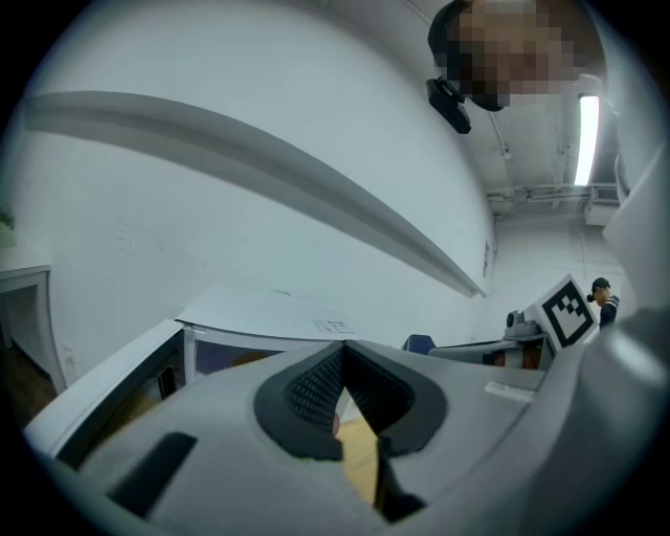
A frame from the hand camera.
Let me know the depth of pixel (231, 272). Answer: 20.6 inches
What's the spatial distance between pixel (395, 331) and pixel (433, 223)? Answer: 30.5 inches
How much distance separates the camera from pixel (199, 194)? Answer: 17.3 inches
